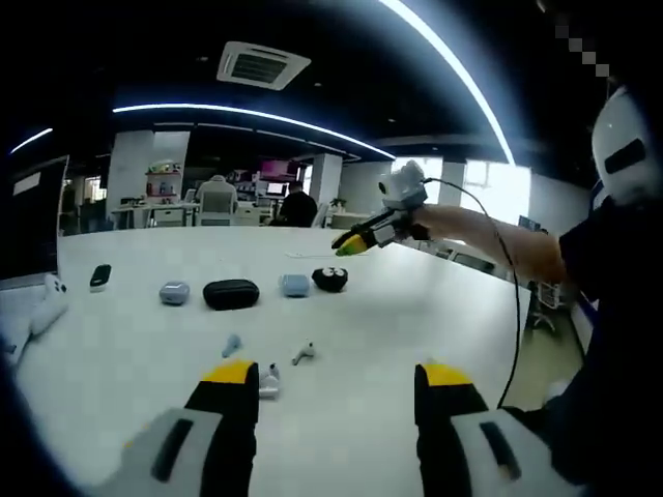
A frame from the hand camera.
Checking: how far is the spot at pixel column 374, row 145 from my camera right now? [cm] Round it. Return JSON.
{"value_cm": 485}
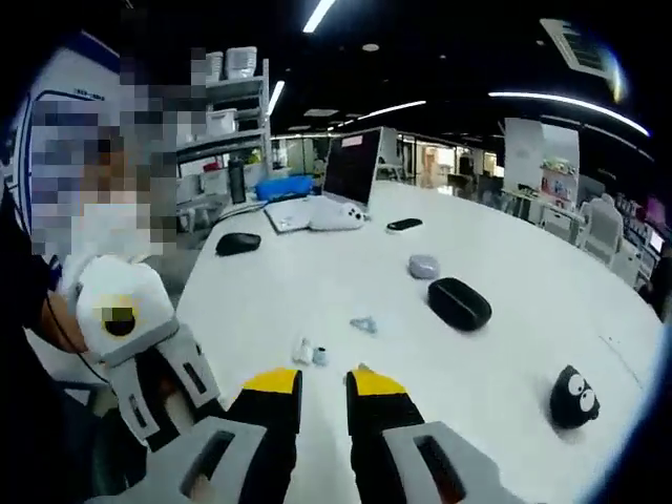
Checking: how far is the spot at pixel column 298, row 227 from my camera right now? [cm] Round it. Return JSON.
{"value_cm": 53}
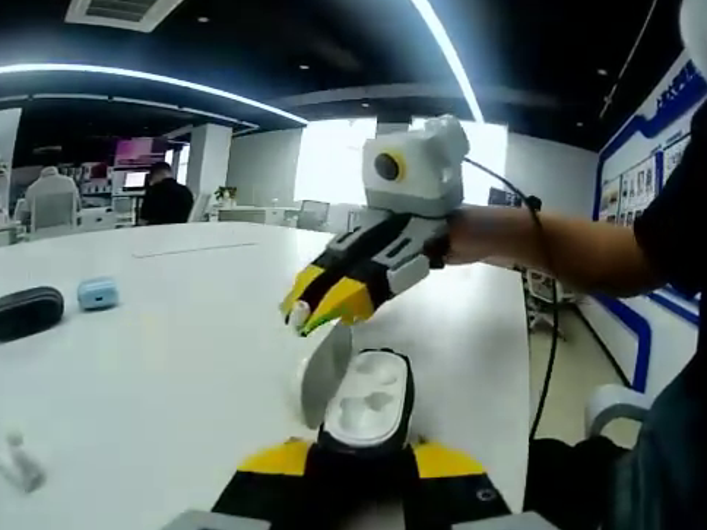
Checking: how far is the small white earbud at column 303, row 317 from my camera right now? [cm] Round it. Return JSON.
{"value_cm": 20}
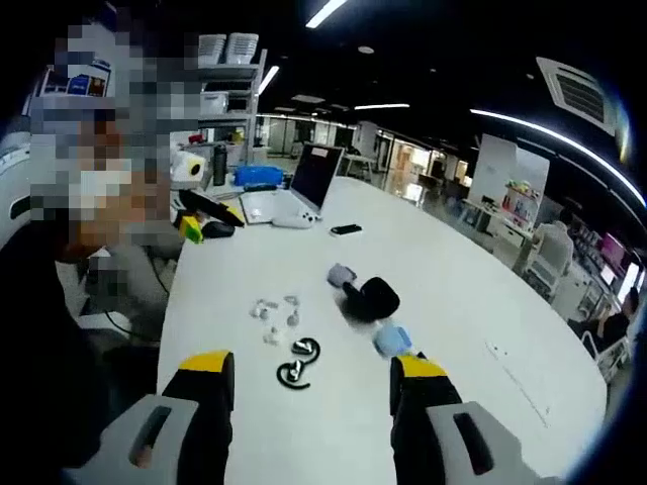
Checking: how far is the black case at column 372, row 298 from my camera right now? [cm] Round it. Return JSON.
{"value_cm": 39}
